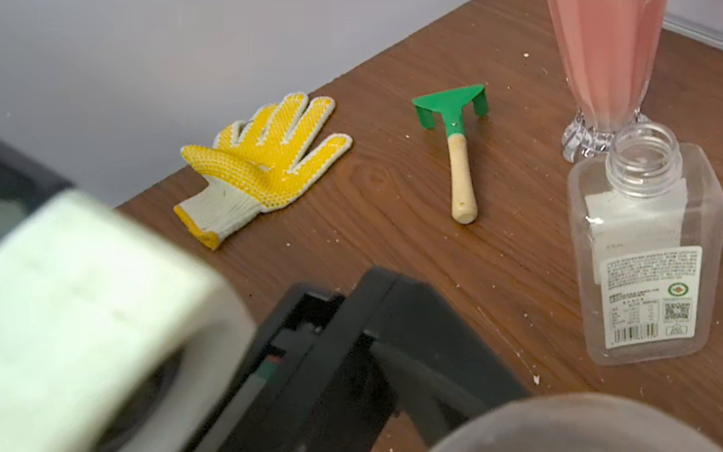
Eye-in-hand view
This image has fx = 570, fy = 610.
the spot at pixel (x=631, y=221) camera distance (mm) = 289
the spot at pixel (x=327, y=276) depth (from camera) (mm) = 527
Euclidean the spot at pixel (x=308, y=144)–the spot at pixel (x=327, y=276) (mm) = 186
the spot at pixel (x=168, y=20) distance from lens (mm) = 687
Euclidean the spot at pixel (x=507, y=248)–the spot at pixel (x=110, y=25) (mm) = 443
